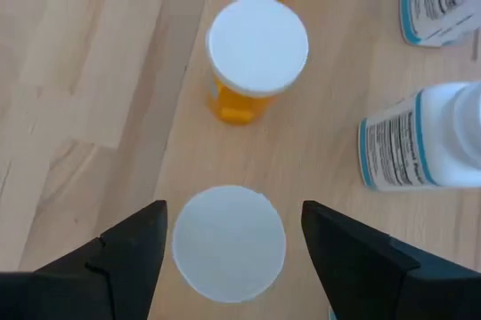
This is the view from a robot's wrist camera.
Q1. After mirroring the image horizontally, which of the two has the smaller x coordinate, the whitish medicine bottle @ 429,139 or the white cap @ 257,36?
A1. The whitish medicine bottle

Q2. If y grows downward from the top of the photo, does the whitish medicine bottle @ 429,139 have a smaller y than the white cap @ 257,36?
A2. No

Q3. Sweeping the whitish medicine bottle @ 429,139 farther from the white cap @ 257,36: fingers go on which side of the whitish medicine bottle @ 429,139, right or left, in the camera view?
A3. Left

